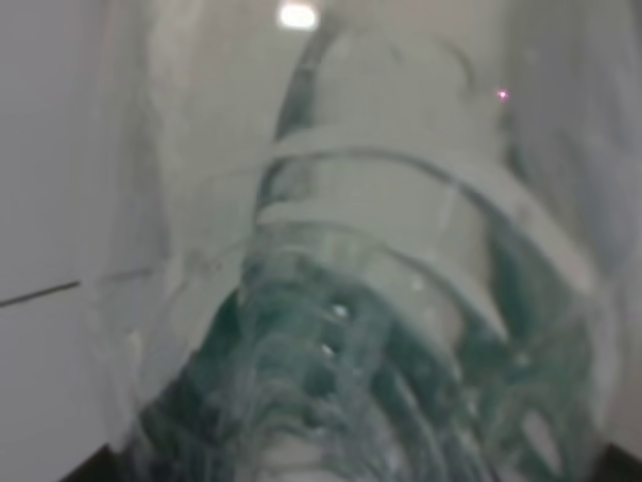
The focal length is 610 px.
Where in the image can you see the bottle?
(381, 302)

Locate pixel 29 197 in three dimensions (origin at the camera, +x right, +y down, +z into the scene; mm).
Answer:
(-212, -29, 449)

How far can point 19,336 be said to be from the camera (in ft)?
1.506

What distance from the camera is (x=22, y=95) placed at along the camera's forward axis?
1.410 ft

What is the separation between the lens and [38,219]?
1.493 feet

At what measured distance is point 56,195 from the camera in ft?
1.500

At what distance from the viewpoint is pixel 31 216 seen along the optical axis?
452 mm

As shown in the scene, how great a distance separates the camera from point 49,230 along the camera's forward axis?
1.511 feet

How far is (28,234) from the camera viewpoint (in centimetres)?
45.4

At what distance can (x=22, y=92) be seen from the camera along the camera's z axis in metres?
0.430
